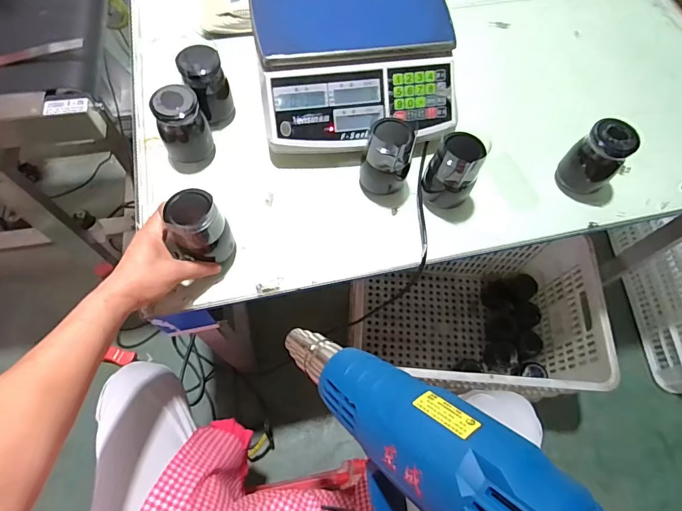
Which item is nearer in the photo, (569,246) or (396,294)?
(569,246)

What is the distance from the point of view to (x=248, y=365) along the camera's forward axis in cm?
98.1

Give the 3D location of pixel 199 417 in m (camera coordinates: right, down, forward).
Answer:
(-0.341, 0.391, 1.001)

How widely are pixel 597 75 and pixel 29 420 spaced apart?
916mm

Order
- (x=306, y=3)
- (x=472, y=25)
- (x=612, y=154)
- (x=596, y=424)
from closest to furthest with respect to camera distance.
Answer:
(x=612, y=154) → (x=306, y=3) → (x=472, y=25) → (x=596, y=424)

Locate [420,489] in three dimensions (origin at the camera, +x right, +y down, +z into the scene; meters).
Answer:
(0.046, 0.137, 0.245)

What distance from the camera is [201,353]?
1.076m

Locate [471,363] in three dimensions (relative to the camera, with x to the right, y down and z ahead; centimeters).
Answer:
(33.9, 28.2, 109.0)

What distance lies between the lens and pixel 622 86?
723 mm

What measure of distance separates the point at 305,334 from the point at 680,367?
1.116 meters

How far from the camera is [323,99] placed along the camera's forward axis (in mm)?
565

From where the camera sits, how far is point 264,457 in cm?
99.8

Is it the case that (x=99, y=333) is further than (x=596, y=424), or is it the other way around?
(x=596, y=424)

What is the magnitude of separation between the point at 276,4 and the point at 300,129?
20.9cm

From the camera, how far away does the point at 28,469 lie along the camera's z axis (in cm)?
30.5

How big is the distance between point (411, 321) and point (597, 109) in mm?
663

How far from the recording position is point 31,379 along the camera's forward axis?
33.5cm

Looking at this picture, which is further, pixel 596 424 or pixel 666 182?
pixel 596 424

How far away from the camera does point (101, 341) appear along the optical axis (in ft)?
1.291

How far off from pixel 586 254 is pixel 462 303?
348 mm

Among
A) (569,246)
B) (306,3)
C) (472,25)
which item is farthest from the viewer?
(569,246)

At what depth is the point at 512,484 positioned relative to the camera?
0.217m

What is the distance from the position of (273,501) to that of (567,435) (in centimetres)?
91.8
